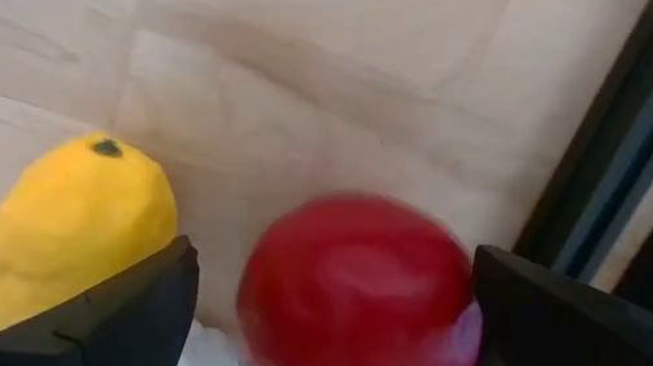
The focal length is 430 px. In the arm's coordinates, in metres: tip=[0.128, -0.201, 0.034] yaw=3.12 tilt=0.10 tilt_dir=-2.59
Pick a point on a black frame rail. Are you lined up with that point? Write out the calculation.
Black frame rail: at (615, 145)
Going straight down, the gripper lands at: (344, 257)
Gap right in the image ≈ 0.099 m
Gap up in the image ≈ 0.021 m
Image right, in the arm's axes = (cos(yaw), sin(yaw)) = (cos(3.12), sin(3.12)) = (-1.000, 0.022)
Image up, in the arm's axes = (-sin(yaw), cos(yaw)) = (-0.022, -1.000)
Move = gap right × image right + gap up × image up = 0.099 × (-1.000, 0.022) + 0.021 × (-0.022, -1.000) = (-0.099, -0.019) m
Goal = tip + move = (0.128, -0.201) + (-0.099, -0.019) = (0.029, -0.220) m
Distance to move = √((-0.099)² + (-0.019)²) = 0.101 m
Lined up (within 0.02 m)? 0.101 ≥ 0.02, so no
